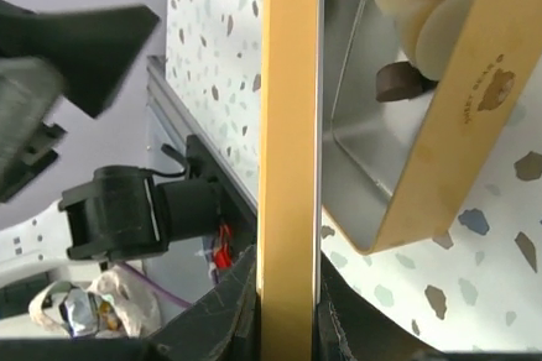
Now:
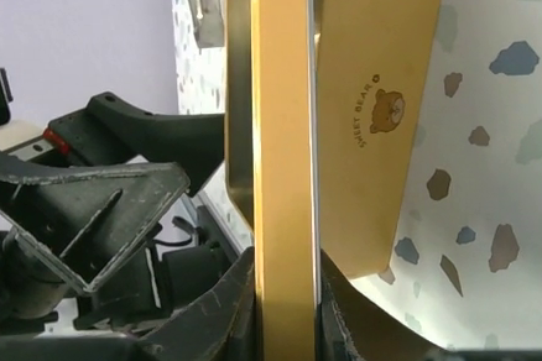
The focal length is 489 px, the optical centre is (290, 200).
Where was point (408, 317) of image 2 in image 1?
[463, 282]
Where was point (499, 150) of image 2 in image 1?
out of view
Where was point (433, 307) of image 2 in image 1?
[497, 277]
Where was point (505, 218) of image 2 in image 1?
out of view
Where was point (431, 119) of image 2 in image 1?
[535, 102]
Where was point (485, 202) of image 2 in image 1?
out of view
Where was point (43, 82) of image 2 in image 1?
out of view
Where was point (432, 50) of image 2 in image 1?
out of view
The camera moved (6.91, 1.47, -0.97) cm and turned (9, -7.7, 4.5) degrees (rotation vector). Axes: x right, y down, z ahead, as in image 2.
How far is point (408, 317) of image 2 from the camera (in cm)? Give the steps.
Same point in image 1: (463, 282)
Lens distortion: small
Corrected for the turn = (463, 282) rotated by (-9, 7.7, -4.5) degrees = (560, 353)
Parallax in x = 560 - 408 = 152 px
Pixels from centre = 560 - 290 = 270 px
Depth = (focal length · move right - pixels from centre · move ahead) / parallax = (489 · 6.91 - 270 · (-0.97)) / 152 = (3378.99 - (-261.9)) / 152 = 3640.89 / 152 = 24.0 cm
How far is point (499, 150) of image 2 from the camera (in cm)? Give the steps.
Same point in image 1: out of view, so can't triangulate
Estimated depth ≈ 17.3 cm
